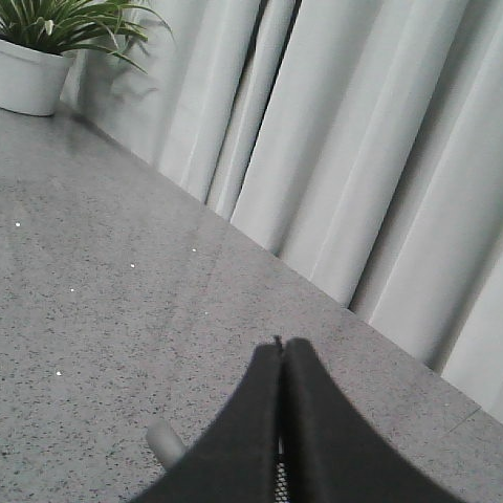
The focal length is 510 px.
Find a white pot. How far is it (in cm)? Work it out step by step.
Pixel: (20, 68)
Edges: (3, 109), (24, 47)
Apparent size = √((24 − 3)² + (109 − 47)²) = 65 px
True size ≈ 12.9 cm
Distance from the camera = focal length × true size ÷ apparent size = 510 × 12.9 ÷ 65 = 101.2 cm
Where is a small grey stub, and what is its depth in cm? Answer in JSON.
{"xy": [165, 445], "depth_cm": 20.7}
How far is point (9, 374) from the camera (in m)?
0.405
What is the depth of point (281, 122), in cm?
79.1
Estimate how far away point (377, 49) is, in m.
0.733
